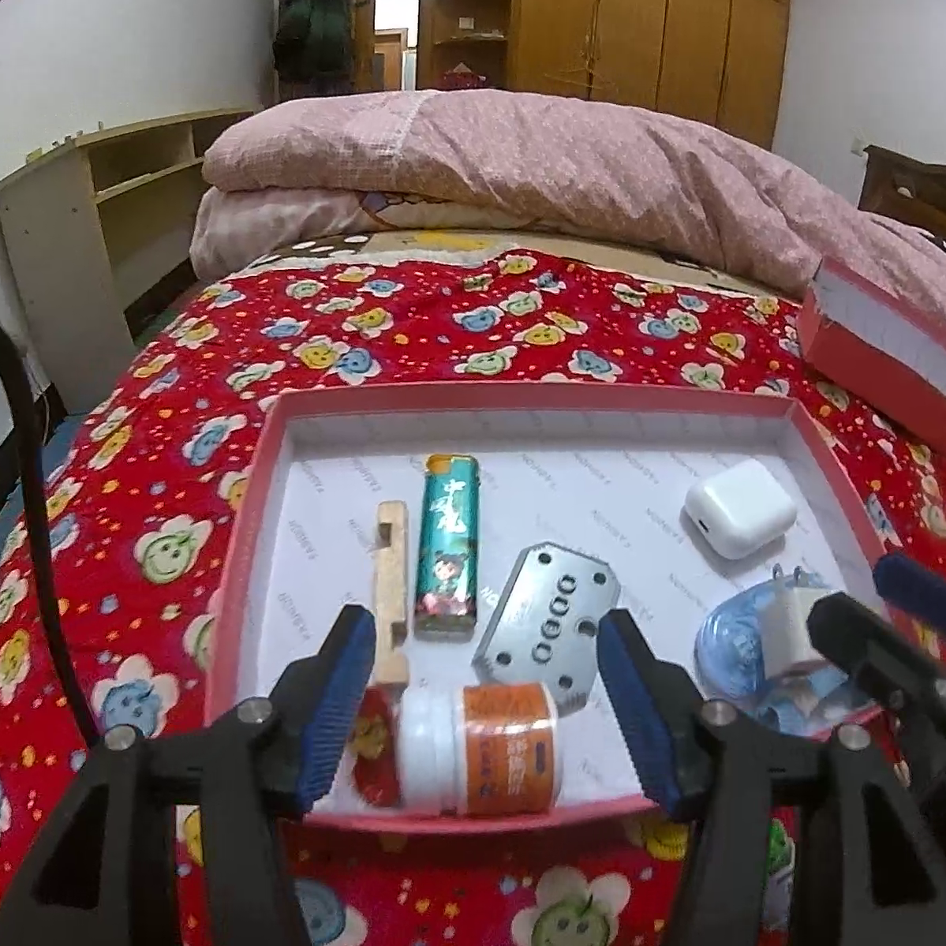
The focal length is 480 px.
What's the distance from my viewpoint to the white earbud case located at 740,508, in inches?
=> From the viewpoint of this photo, the white earbud case located at 740,508 is 7.7 in away.
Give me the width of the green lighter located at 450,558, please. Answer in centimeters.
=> The breadth of the green lighter located at 450,558 is about 2.3 cm.
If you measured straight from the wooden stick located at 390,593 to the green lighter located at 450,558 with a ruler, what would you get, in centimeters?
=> The 3D distance between the wooden stick located at 390,593 and the green lighter located at 450,558 comes to 2.7 cm.
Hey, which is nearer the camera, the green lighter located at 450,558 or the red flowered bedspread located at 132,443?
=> The green lighter located at 450,558 and the red flowered bedspread located at 132,443 differ in depth, and the closer of them is the green lighter.
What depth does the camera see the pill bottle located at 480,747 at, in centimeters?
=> The pill bottle located at 480,747 is at a depth of 11.3 cm.
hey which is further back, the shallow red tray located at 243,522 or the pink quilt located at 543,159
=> Of the shallow red tray located at 243,522 and the pink quilt located at 543,159, the one sitting further away is the pink quilt.
